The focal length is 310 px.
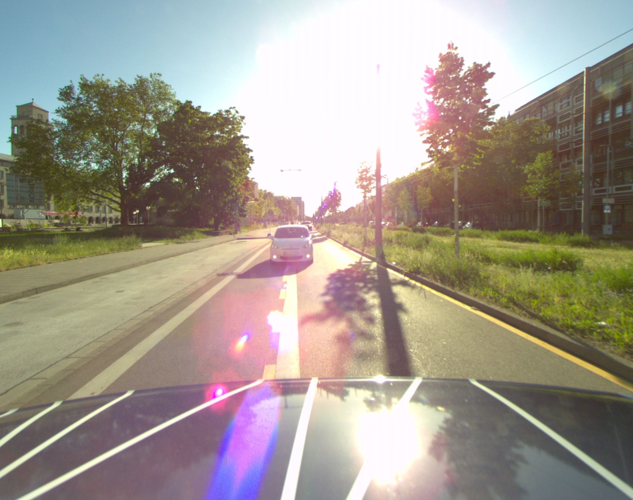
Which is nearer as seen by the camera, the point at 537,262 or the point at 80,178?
the point at 537,262

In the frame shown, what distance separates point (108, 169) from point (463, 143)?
139 ft

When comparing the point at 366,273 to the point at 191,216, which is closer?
the point at 366,273

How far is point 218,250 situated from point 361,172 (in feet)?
33.0

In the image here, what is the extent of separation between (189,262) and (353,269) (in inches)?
284

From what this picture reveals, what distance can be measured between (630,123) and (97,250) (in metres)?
48.7

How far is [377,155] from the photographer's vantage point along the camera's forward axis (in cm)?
1634

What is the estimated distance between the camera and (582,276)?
6661mm

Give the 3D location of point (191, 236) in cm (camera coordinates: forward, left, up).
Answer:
(2474, 1017, 115)

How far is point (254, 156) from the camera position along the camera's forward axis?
53624 millimetres

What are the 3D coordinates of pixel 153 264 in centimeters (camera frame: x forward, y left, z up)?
(1211, 640, -55)

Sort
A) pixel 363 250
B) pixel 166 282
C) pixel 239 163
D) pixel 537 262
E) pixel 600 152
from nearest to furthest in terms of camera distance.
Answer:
1. pixel 537 262
2. pixel 166 282
3. pixel 363 250
4. pixel 239 163
5. pixel 600 152

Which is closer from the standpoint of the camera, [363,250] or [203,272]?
[203,272]

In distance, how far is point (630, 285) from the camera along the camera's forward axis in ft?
17.0

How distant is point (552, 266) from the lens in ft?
25.9

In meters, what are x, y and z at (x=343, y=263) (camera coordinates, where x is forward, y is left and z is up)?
(11.86, -1.03, -0.50)

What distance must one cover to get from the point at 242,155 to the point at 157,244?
554 inches

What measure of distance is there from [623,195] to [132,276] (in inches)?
1842

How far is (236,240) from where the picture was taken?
91.8 ft

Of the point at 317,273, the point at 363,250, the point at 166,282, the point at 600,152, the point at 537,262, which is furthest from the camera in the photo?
the point at 600,152

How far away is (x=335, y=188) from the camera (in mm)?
37257

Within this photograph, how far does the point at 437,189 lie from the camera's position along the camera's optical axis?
215 ft

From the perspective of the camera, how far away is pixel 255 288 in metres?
8.22
